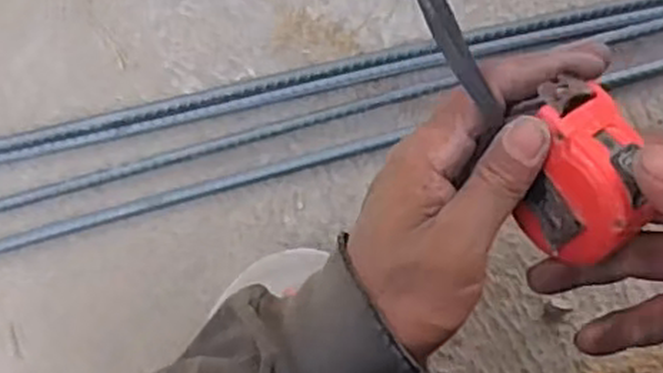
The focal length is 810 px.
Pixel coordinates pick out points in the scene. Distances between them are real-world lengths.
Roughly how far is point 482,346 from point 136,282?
0.756 ft

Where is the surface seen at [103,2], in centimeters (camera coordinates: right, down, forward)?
(-14.3, -11.6, 52.3)

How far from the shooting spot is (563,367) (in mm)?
526

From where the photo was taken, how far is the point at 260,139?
1.724 feet

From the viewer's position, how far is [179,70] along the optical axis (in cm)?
52.5

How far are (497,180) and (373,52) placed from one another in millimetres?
223

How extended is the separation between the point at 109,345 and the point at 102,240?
0.069 m

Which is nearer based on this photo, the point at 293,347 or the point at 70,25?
the point at 293,347

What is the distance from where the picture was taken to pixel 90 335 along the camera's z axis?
0.542m

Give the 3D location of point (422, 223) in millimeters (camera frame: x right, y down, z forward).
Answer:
(36, 15, 315)

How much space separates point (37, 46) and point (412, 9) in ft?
0.784

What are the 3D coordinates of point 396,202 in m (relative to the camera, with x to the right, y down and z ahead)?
(0.026, 0.006, 0.320)

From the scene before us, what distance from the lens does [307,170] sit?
529mm

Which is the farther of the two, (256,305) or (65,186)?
(65,186)

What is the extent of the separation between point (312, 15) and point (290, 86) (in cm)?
4.8

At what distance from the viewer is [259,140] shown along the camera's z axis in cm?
52.6

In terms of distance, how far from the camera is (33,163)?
0.531 metres

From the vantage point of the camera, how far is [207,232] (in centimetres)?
53.3

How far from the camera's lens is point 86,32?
0.525m

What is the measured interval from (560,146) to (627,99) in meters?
0.230

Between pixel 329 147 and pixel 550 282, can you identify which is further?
pixel 329 147
